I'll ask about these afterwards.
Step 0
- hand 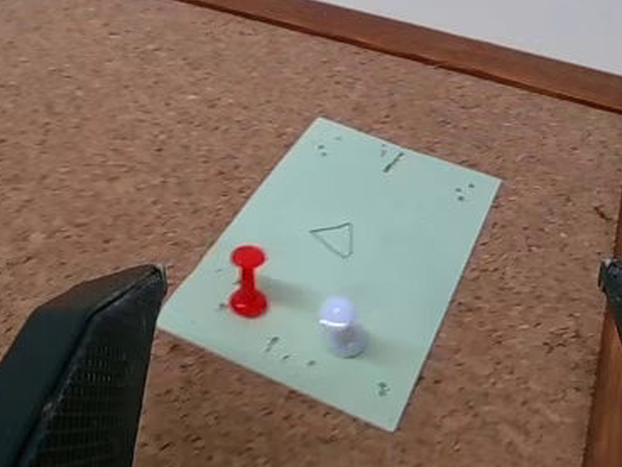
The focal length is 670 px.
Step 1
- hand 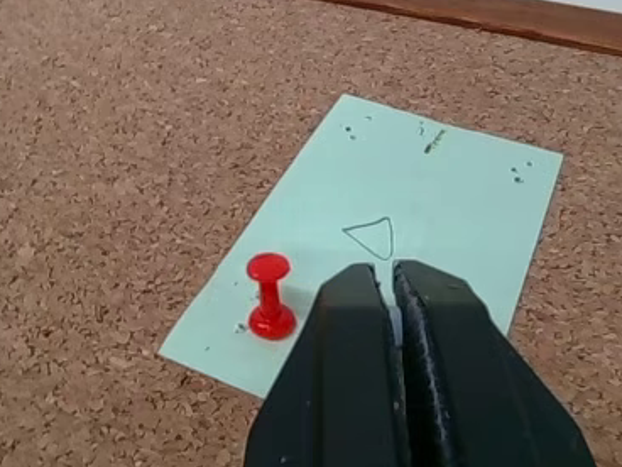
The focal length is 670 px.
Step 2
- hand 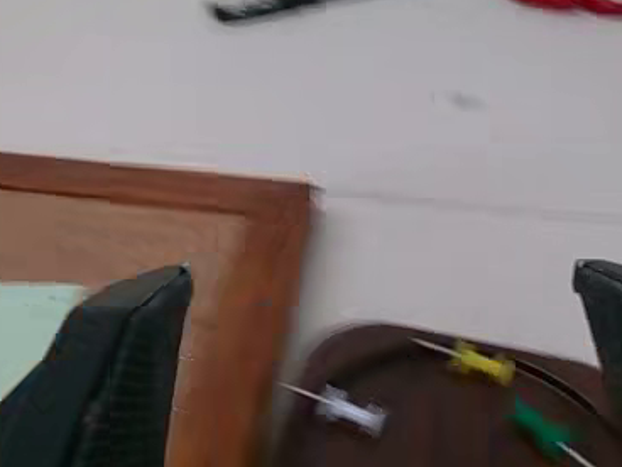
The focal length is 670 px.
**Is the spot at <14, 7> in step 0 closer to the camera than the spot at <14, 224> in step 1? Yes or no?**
No

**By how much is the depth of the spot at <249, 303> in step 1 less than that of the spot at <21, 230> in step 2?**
0.097m

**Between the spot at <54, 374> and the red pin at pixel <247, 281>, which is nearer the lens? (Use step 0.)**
The spot at <54, 374>

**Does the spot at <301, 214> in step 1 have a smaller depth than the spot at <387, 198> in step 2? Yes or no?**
Yes

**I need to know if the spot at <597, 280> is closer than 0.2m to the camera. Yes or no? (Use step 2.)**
Yes

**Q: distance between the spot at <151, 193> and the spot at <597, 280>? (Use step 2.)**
0.161m

